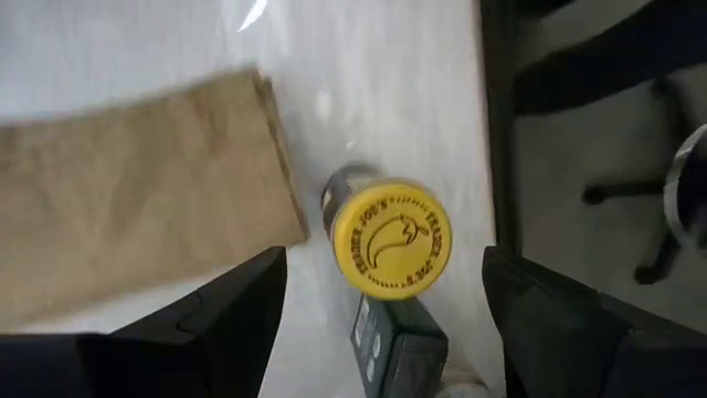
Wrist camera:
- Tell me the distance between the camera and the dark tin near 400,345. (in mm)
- Approximately 189 millimetres
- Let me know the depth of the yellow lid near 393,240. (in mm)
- Approximately 154 millimetres
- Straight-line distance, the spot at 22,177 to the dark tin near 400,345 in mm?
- Approximately 238 millimetres
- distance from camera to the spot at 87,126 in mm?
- Approximately 209 millimetres
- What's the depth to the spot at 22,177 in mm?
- Approximately 208 millimetres
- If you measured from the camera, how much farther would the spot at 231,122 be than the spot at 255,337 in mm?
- Approximately 140 millimetres
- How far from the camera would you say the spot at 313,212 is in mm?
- Approximately 249 millimetres
